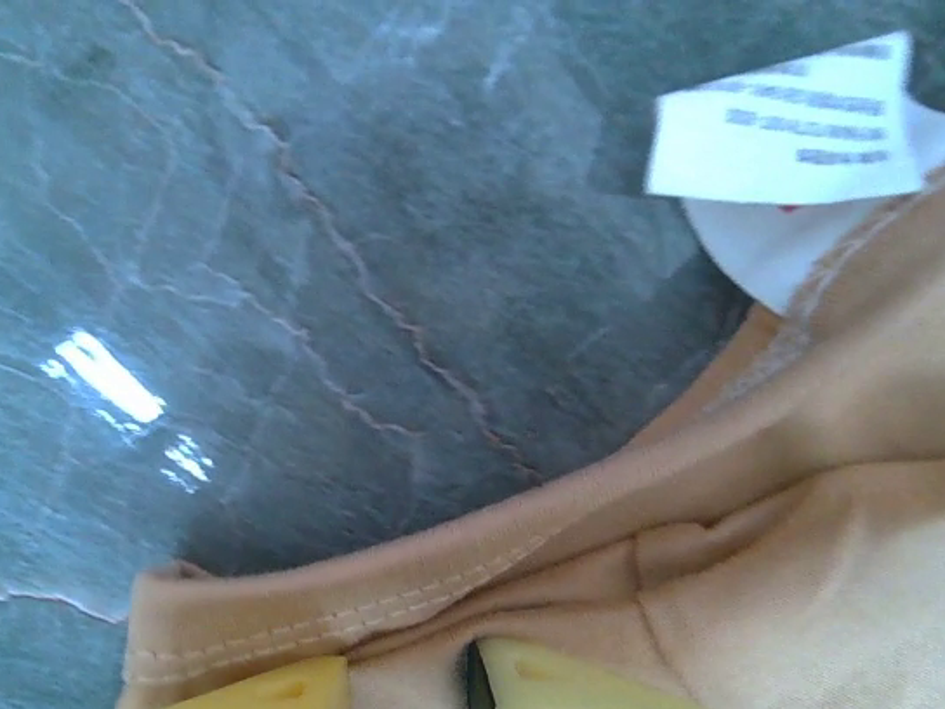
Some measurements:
Answer: to be horizontally centred in the photo, the tan cloth at <759, 560> moves left.
In image terms, the vertical direction the white tag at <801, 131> must move to reach the tan cloth at <759, 560> is down.
